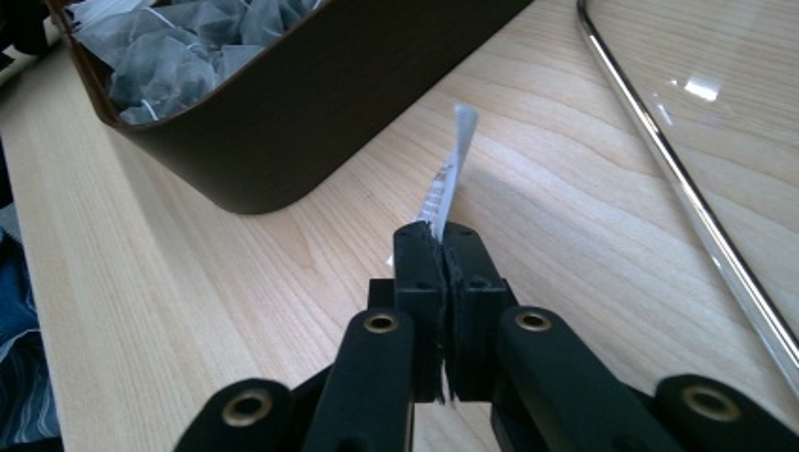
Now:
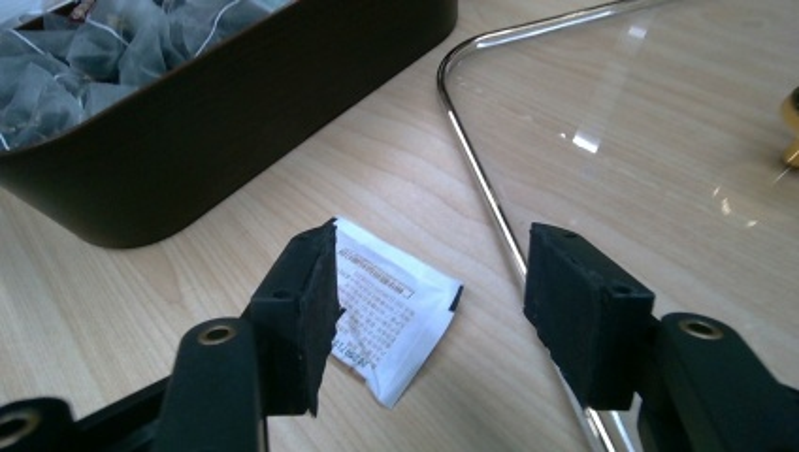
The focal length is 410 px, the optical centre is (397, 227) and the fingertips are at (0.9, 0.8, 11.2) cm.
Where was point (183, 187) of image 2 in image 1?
[308, 150]
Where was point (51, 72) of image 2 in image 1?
[185, 43]
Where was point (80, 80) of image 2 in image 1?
[207, 48]
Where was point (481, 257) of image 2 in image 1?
[649, 214]
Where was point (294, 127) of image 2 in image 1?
[414, 79]
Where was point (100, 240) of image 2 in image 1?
[234, 206]
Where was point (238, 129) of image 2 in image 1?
[359, 84]
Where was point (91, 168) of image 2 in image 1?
[226, 134]
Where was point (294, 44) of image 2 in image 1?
out of view
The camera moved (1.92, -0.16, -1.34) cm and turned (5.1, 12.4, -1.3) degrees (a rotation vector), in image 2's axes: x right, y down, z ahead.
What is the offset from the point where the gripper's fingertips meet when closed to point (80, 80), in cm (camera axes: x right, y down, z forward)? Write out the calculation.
In image 1: (207, 48)
Lens distortion: small, but there's too little parallax to triangulate reliably
Depth ≈ 17.5 cm
Right of the camera ≈ -13.7 cm
Down from the camera ≈ -6.4 cm
Offset = (right, down, depth) - fingertips = (-13.7, -6.4, 17.5) - (0.9, 0.8, 11.2) = (-14.6, -7.2, 6.3) cm
Between the fingers? no
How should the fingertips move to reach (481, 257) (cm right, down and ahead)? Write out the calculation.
In image 1: (649, 214)
Lens distortion: small
With the camera's turn undone = (649, 214) rotated by (-5.1, -12.4, 1.3) degrees = (540, 254)
Parallax in x = 540 - 481 = 59 px
Pixels from centre = 540 - 397 = 143 px
Depth = (focal length * move right - pixels from centre * move ahead) / parallax = (410 * 1.92 - 143 * (-1.34)) / 59 = (787.2 - (-191.62)) / 59 = 978.82 / 59 = 16.6 cm
Right of the camera = (x - centre x) * depth / focal length = (481 - 397) * 16.6 / 410 = 3.4 cm
Down from the camera = (y - centre y) * depth / focal length = (257 - 227) * 16.6 / 410 = 1.2 cm
Offset = (right, down, depth) - fingertips = (3.4, 1.2, 16.6) - (0.9, 0.8, 11.2) = (2.5, 0.4, 5.4) cm
Between the fingers? no
